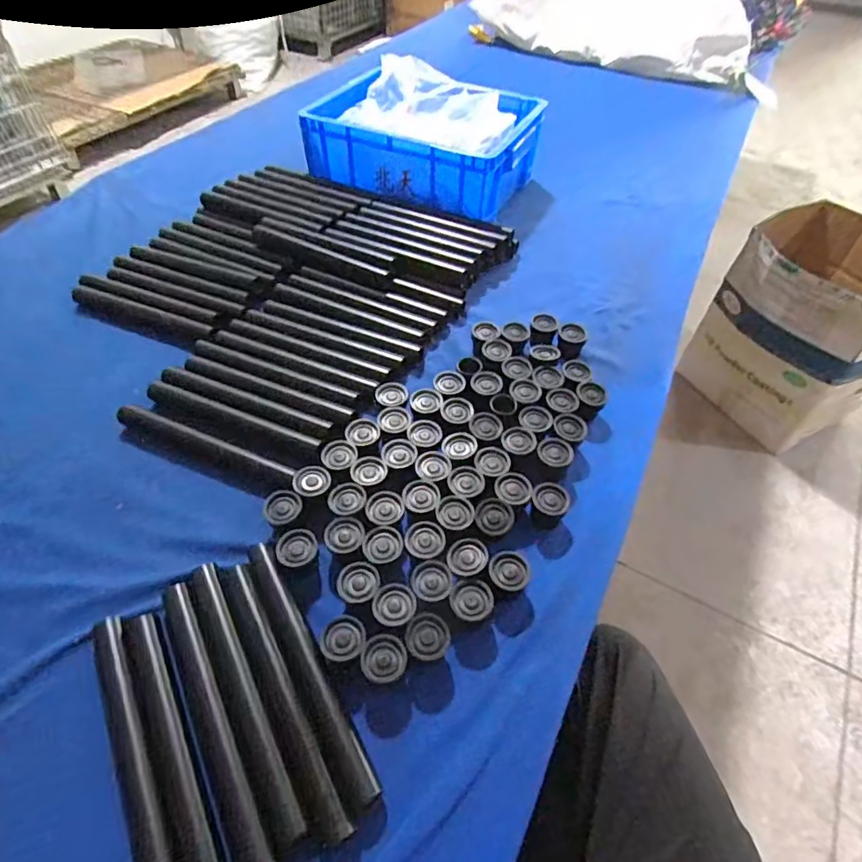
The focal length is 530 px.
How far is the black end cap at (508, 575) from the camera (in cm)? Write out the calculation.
Edge pixels: (488, 572), (529, 572)
Actual span ~ 3.7 cm
Span in the image = 529 - 488 = 41 px
Depth = focal length * actual span / span in the image = 530 * 3.7 / 41 = 47.8 cm
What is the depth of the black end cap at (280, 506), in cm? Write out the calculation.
Edge pixels: (263, 508), (302, 508)
Actual span ~ 3.7 cm
Span in the image = 302 - 263 = 39 px
Depth = focal length * actual span / span in the image = 530 * 3.7 / 39 = 50.3 cm
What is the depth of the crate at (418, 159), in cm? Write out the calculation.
Edge pixels: (300, 111), (533, 164)
Actual span ~ 40.4 cm
Span in the image = sqrt((533 - 300)**2 + (164 - 111)**2) = 239 px
Depth = focal length * actual span / span in the image = 530 * 40.4 / 239 = 89.6 cm
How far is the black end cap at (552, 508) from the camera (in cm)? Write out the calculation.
Edge pixels: (550, 482), (550, 529)
Actual span ~ 4.5 cm
Span in the image = 529 - 482 = 47 px
Depth = focal length * actual span / span in the image = 530 * 4.5 / 47 = 50.7 cm
